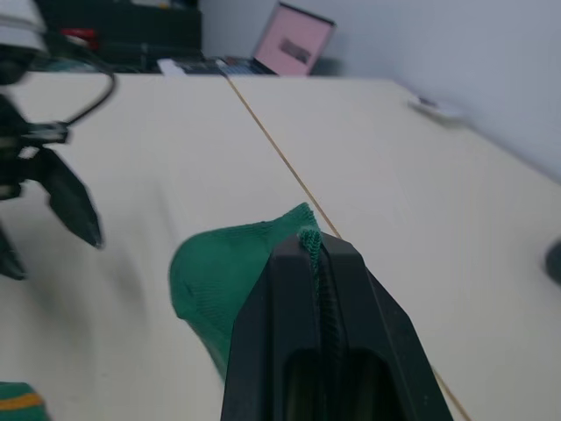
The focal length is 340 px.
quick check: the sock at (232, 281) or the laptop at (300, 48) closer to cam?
the sock

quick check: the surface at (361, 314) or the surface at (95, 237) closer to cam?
the surface at (361, 314)

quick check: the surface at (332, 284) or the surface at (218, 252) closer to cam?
the surface at (332, 284)

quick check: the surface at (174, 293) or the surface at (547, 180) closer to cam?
the surface at (174, 293)

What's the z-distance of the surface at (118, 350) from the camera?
roughly 0.196 metres

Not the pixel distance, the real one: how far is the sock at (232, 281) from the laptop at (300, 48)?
roughly 1.012 metres

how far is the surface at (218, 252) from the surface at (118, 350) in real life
roughly 0.122 metres

